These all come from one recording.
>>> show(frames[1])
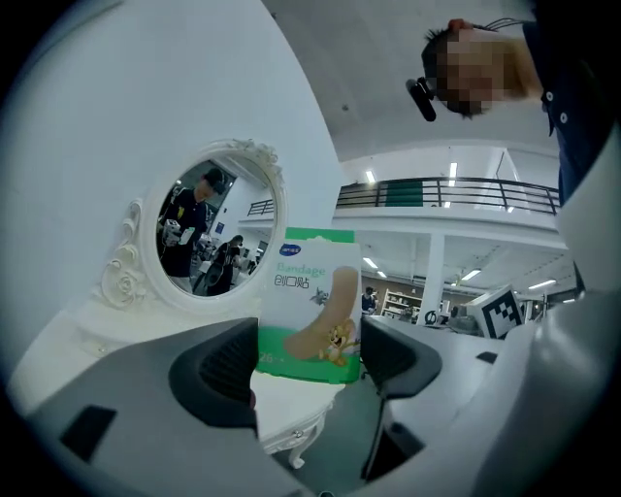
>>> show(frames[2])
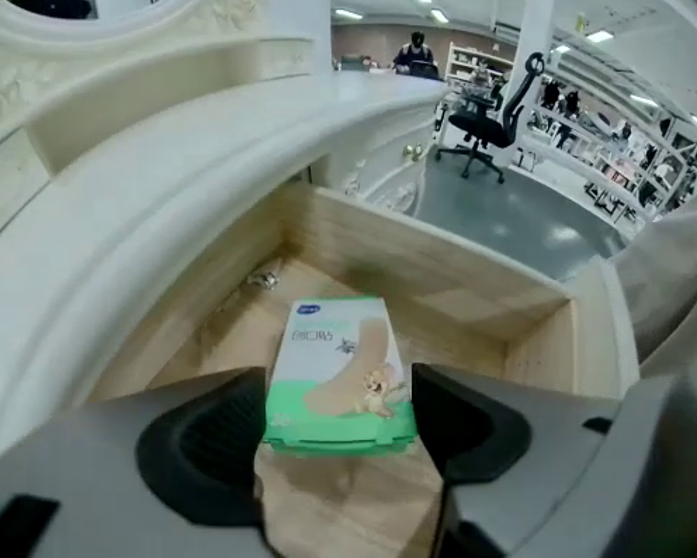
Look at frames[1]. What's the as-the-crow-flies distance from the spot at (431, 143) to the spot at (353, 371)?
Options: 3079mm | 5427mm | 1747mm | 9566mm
5427mm
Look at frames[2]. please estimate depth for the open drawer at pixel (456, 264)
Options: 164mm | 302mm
164mm
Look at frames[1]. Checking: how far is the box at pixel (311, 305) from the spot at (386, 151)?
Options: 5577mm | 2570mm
5577mm
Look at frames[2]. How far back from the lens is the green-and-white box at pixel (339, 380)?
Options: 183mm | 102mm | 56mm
102mm
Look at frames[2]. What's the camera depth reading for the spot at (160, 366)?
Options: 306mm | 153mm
153mm
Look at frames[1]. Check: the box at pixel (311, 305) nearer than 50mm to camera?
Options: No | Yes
No
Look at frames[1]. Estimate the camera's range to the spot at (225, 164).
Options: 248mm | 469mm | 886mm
469mm
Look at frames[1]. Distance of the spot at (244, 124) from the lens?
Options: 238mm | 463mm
463mm
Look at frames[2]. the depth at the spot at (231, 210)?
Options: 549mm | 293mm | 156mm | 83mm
83mm
